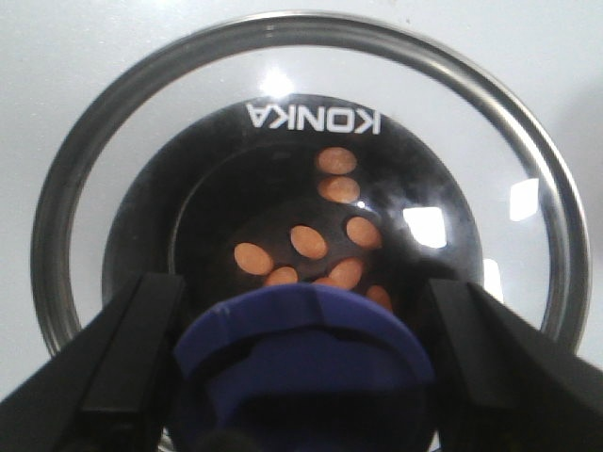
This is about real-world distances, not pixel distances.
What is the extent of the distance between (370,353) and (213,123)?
0.178 m

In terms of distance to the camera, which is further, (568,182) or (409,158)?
(409,158)

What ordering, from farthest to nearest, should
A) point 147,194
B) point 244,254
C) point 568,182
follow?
point 244,254 → point 147,194 → point 568,182

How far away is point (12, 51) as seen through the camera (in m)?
0.284

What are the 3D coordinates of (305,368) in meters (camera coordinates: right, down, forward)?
(0.001, 0.034, 0.097)

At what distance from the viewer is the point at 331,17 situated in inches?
9.26

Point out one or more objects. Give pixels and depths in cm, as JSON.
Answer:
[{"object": "lid", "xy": [302, 112], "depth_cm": 25.0}]

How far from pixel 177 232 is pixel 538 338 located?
0.207 meters

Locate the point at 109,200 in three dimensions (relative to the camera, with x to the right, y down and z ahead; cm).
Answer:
(-11.5, -0.3, 27.8)

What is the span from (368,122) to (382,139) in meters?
0.012

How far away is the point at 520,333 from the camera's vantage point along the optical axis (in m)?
0.085

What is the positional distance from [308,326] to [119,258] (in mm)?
184

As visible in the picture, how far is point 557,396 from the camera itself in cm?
7.1

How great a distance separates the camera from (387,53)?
0.234 m

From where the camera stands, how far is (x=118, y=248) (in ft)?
0.819

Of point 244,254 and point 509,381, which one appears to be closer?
point 509,381

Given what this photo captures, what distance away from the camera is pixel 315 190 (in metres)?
0.264

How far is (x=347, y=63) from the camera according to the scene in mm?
284
